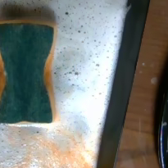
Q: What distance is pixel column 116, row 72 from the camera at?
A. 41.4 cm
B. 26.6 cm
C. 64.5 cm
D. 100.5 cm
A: B
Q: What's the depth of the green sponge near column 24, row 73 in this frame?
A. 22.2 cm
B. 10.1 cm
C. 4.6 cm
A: A
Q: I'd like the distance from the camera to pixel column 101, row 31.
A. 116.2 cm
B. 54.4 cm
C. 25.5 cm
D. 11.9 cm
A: C
